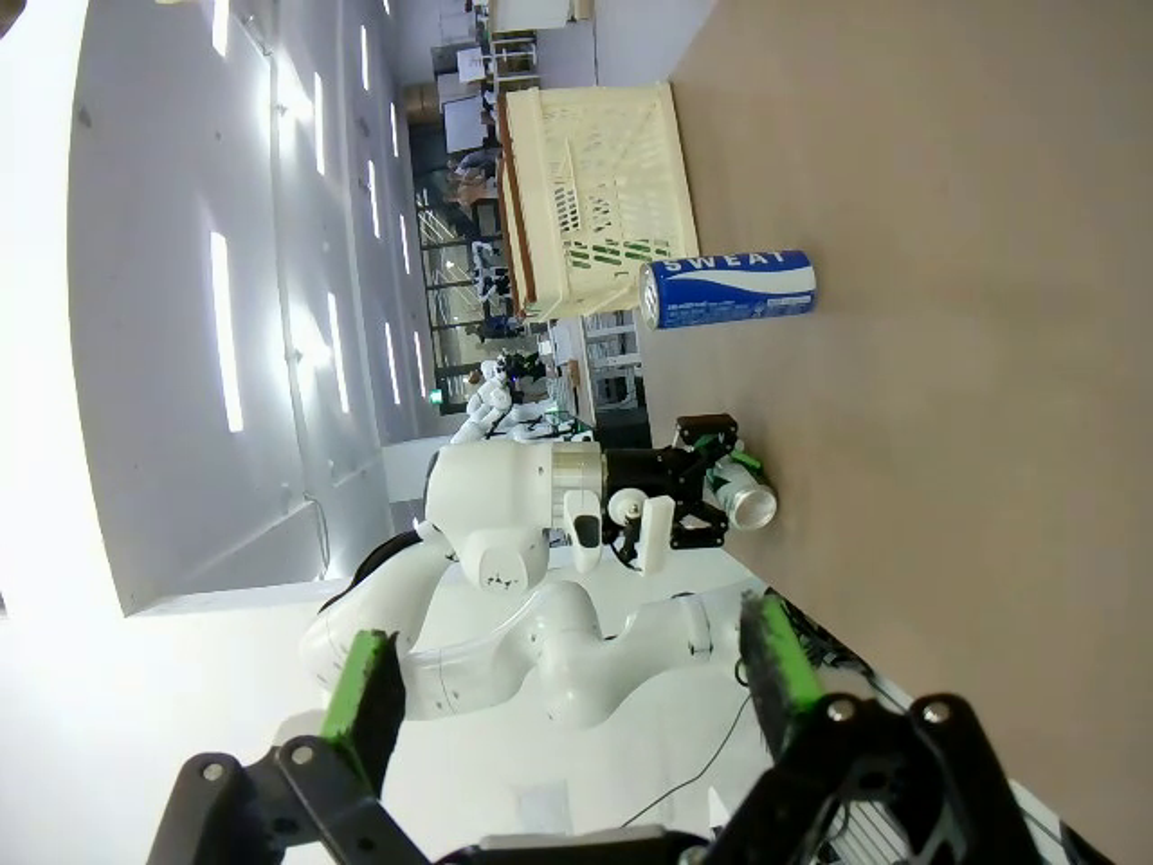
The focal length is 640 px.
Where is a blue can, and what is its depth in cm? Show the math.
Location: (725, 291)
Opposite edges: (725, 256), (732, 322)
Apparent span = √((732 − 725)² + (322 − 256)²) = 66 px
Real span ≈ 5.1 cm
Depth = focal length × real span ÷ apparent span = 640 × 5.1 ÷ 66 = 49.5 cm
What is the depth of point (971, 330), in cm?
30.2
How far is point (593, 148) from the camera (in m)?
0.683
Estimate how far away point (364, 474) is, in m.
5.164
